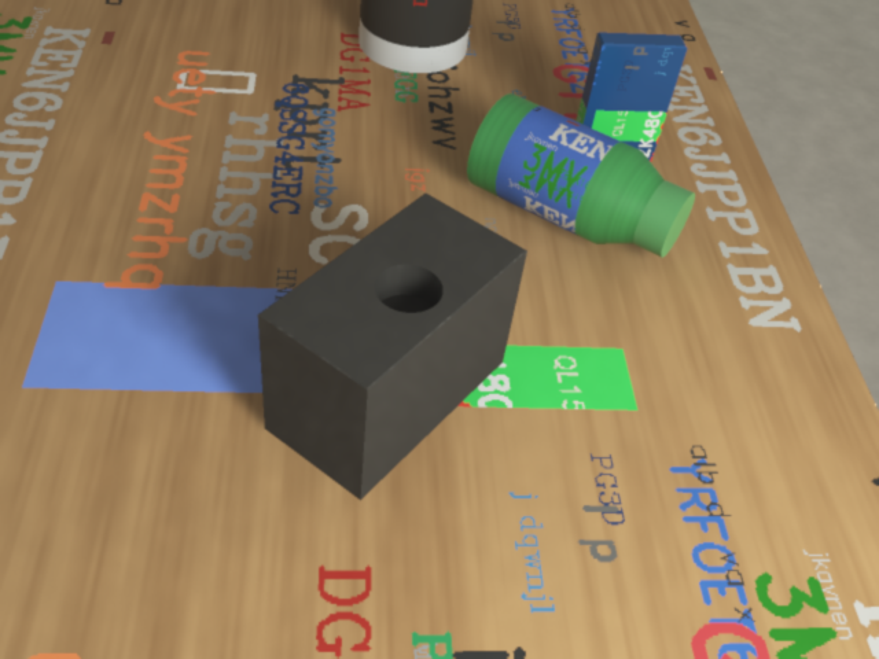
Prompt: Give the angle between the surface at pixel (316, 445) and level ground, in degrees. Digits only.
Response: 90

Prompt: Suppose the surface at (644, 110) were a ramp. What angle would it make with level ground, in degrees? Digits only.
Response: 90

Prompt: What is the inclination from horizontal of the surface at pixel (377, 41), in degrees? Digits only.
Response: 89

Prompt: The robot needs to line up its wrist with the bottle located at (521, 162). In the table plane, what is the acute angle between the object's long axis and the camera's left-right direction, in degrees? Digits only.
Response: 34

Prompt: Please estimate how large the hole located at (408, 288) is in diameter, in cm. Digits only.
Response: 2

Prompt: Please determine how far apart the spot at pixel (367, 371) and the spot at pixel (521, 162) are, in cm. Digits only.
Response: 16

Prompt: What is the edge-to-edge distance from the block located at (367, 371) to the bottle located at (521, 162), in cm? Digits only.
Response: 7

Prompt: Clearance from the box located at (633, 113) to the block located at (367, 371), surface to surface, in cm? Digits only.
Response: 12

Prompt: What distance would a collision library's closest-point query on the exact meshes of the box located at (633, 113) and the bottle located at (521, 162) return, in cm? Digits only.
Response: 1

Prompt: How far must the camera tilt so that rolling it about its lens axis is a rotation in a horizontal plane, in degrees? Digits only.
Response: 44

